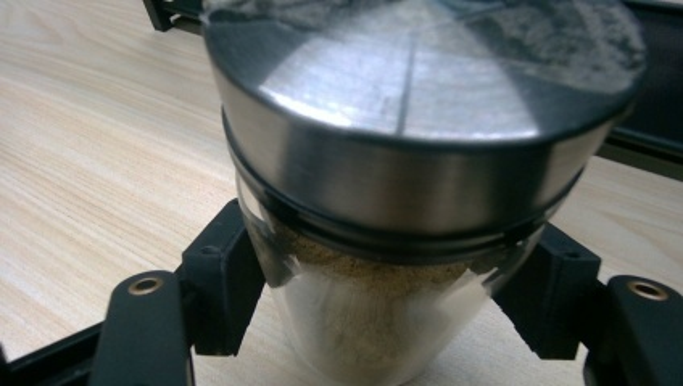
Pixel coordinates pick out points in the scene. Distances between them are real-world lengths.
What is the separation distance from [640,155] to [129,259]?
0.914ft

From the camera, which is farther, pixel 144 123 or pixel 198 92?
pixel 198 92

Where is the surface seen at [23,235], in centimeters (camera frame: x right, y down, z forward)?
(-14.6, 2.0, 16.0)

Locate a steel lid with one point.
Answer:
[419,119]

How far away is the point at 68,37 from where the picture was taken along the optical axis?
27.6 centimetres

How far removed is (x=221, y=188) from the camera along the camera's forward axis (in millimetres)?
181

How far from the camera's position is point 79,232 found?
16.2cm

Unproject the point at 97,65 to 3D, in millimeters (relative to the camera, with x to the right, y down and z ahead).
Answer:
(-177, -93, 252)

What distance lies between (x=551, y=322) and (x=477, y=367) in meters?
0.069

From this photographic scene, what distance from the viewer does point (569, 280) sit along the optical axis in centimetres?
6.9

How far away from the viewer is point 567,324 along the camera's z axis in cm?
7.1

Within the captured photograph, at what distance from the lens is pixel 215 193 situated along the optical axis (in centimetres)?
17.9

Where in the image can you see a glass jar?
(379, 314)

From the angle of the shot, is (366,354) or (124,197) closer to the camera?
(366,354)

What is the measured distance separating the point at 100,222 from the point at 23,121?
106 mm

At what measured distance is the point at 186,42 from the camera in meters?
0.275

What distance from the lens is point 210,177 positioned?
186mm

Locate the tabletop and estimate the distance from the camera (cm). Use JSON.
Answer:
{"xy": [87, 151], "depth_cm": 19.5}

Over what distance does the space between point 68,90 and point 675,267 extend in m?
0.356

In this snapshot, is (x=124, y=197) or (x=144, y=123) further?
(x=144, y=123)
